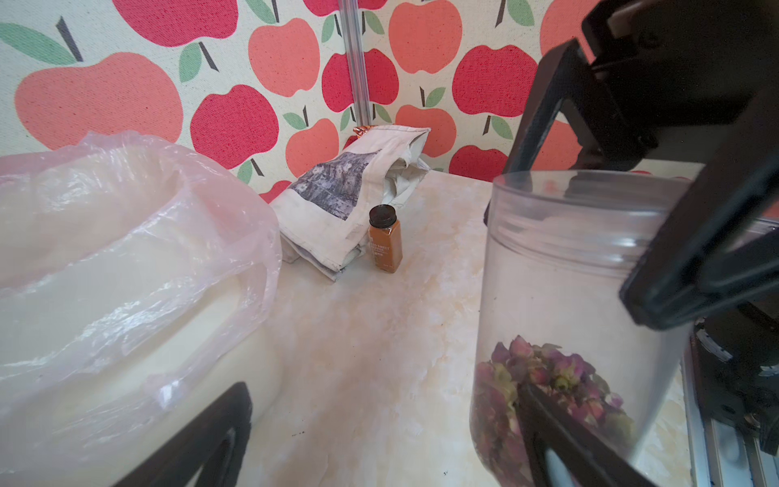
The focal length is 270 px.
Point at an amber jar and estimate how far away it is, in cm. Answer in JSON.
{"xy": [385, 225], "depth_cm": 41.4}
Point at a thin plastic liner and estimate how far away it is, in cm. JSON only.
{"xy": [115, 249], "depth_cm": 15.1}
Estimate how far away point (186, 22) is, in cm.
45.0
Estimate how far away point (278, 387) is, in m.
0.34
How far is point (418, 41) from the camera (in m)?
0.63
